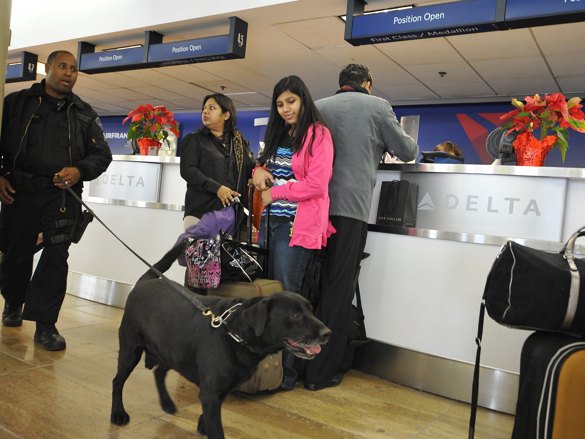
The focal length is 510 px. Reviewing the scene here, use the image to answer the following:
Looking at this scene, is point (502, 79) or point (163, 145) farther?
point (502, 79)

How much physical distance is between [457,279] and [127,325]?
1706mm

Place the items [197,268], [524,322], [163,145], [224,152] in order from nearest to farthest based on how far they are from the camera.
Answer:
[524,322] < [197,268] < [224,152] < [163,145]

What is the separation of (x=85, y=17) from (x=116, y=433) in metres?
6.52

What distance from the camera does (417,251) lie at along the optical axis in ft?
9.44

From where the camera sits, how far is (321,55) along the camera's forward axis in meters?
6.80

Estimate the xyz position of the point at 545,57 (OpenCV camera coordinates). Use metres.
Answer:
(2.91, -1.86, 5.78)

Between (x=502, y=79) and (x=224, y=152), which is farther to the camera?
(x=502, y=79)

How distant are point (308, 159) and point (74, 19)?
240 inches

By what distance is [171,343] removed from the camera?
6.05 feet

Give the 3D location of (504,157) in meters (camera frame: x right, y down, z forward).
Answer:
(1.28, -0.38, 3.03)

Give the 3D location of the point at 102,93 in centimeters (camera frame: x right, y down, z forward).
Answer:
(-387, -257, 1068)

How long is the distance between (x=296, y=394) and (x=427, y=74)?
18.3 feet

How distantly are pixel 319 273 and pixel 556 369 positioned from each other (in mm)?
1409

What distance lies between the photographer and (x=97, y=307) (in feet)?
14.2

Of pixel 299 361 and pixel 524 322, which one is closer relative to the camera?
pixel 524 322

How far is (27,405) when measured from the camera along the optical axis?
2.19m

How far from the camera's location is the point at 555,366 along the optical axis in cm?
150

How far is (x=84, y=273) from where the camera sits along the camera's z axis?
4701mm

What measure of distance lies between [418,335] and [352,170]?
1.01 meters

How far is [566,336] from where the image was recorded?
1.64 meters

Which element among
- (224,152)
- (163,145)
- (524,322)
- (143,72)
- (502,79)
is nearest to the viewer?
(524,322)

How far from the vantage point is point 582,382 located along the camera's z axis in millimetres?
1467
